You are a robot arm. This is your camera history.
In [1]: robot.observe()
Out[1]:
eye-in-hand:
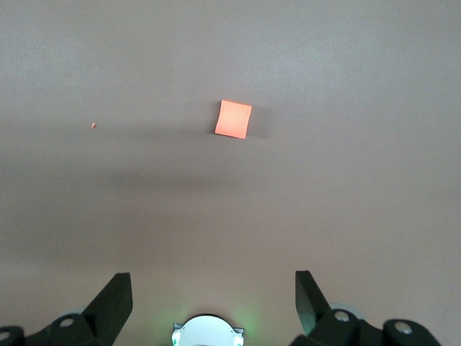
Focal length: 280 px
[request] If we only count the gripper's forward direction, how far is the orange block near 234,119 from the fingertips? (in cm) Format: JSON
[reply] {"estimate_cm": 38.7}
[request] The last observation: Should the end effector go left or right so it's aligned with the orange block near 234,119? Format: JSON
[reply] {"estimate": "right"}
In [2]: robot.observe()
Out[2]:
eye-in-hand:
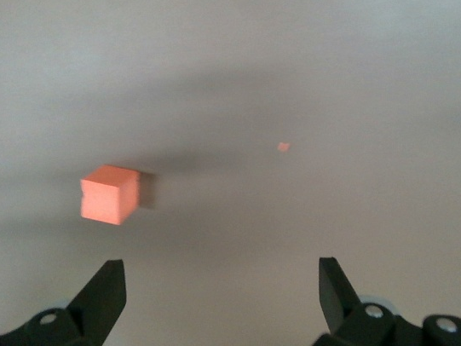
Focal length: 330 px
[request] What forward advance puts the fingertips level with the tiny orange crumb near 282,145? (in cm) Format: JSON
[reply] {"estimate_cm": 31.3}
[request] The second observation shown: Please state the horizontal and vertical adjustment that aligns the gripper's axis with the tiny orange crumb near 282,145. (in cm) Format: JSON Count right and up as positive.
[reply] {"right_cm": 6.9, "up_cm": 1.9}
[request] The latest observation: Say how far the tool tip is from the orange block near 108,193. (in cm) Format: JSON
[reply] {"estimate_cm": 35.0}
